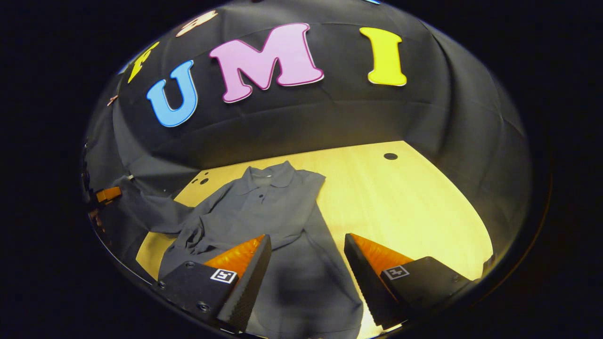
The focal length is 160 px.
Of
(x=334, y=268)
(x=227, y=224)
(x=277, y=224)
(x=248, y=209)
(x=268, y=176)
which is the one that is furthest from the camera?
(x=268, y=176)

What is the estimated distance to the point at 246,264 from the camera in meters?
0.09

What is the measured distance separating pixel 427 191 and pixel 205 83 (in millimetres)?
807

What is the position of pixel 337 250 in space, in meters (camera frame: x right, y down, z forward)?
(0.061, 0.153, 0.228)

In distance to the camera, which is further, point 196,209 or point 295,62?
point 196,209

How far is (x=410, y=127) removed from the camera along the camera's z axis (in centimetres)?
52.0

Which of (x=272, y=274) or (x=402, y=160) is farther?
(x=402, y=160)

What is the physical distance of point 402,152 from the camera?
487 mm

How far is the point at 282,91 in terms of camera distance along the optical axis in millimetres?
436

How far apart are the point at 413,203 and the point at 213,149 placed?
2.614ft

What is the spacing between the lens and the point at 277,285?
0.19m

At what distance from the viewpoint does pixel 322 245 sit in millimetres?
246

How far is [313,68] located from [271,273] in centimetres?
61.4

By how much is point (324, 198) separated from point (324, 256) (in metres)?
0.18

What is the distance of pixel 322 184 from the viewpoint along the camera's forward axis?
0.44 metres

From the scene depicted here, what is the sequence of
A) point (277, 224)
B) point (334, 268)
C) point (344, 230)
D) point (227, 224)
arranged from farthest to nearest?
point (227, 224) > point (277, 224) > point (344, 230) > point (334, 268)

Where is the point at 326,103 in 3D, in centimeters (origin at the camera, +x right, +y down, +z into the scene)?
(8.4, -27.9, 47.4)

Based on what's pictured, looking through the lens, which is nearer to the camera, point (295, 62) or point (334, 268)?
point (334, 268)

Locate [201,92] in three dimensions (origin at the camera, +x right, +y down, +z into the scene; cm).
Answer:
(-37.6, -34.1, 39.2)

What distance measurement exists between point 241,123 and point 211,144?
0.688 ft

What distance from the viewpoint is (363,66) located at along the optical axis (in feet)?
1.15

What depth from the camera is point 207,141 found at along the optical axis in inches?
23.09

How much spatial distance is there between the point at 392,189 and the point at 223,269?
15.62 inches
